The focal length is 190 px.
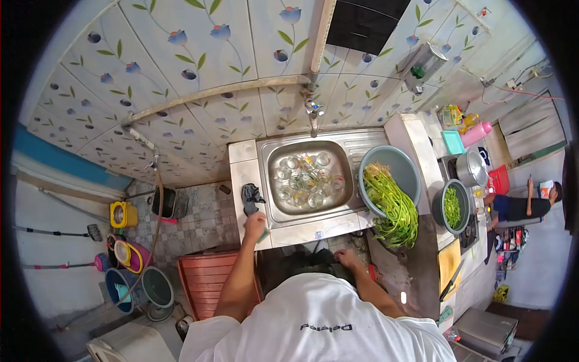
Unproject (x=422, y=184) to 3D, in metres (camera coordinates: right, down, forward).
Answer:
(0.567, -0.016, 0.677)

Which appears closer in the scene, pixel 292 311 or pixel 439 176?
pixel 292 311

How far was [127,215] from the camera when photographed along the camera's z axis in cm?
113.1

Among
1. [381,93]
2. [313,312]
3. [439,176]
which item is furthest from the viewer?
[439,176]

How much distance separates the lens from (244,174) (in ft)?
2.654

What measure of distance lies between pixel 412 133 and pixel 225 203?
137.5 centimetres

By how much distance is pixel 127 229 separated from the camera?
1315mm

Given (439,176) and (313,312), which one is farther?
(439,176)

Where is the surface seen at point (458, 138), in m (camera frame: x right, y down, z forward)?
(1.367, -0.416, 1.045)

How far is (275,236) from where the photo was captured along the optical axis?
760mm

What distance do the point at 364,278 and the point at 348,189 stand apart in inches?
19.30

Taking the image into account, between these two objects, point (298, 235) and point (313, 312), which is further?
point (298, 235)

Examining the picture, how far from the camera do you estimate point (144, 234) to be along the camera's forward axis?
4.353ft

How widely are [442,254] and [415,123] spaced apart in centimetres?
63.3

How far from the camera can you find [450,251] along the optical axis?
60.9 cm

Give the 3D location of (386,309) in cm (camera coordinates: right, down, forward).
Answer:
(24.0, 31.7, 36.3)

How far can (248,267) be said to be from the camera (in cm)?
47.5

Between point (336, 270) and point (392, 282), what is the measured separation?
0.807 metres

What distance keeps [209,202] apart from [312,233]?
3.373 ft

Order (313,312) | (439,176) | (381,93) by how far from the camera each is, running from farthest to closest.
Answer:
(439,176) > (381,93) > (313,312)

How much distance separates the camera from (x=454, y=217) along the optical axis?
594 mm

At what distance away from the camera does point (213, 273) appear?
2.601 feet

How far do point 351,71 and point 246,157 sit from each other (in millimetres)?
559
